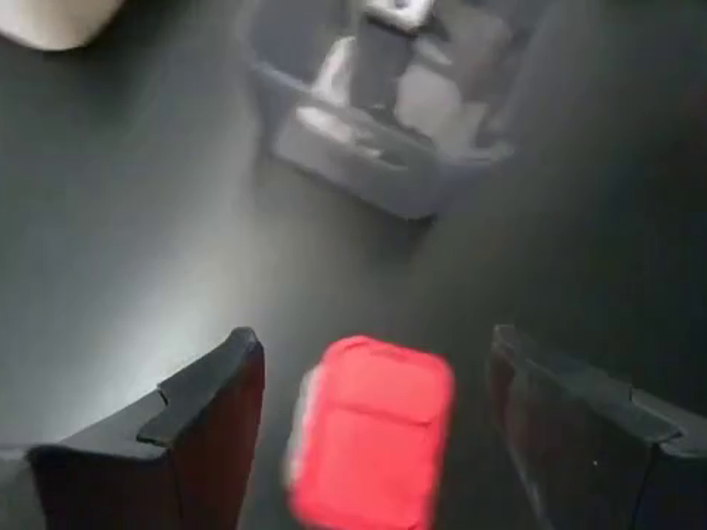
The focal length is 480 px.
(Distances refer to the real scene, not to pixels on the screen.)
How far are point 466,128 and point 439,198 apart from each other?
8.5cm

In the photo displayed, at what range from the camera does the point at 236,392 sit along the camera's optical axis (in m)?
0.08

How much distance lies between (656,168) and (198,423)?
414 millimetres

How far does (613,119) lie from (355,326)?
270 mm

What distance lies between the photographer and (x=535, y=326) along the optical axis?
31.3cm

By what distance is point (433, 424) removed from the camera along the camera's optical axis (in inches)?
7.54

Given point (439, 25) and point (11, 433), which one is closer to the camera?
point (11, 433)

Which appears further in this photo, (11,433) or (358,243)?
(358,243)

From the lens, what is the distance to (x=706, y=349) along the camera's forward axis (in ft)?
1.10

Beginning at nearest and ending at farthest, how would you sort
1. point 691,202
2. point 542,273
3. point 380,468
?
1. point 380,468
2. point 542,273
3. point 691,202

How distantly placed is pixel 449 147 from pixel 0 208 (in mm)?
284

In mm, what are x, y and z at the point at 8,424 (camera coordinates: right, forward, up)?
(-178, 234, -82)

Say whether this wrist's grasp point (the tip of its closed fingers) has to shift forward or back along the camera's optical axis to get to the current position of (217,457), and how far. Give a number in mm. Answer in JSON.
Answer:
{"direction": "back", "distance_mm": 39}

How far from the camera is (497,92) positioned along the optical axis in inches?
14.04

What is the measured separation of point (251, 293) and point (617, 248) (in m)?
0.26

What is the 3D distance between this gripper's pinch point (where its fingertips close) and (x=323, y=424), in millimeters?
89

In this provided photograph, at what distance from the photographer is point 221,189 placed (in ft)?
0.97

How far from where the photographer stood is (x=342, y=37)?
13.74 inches

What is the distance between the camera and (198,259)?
11.01 inches

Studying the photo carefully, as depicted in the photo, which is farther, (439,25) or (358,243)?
(439,25)

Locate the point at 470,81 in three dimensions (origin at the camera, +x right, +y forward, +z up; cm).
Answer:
(8.5, 35.5, 13.5)

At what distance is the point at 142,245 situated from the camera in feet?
0.90

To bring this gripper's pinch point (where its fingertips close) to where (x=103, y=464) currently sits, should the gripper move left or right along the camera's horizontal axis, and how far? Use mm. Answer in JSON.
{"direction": "left", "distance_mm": 27}

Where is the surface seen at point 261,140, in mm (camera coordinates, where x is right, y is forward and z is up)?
(-61, 312, 82)

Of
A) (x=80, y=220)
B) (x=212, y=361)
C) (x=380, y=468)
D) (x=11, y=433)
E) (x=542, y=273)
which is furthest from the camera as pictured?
(x=542, y=273)

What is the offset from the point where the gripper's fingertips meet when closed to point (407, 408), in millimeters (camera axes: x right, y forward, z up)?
(17, 83, -38)

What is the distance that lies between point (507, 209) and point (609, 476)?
0.28 m
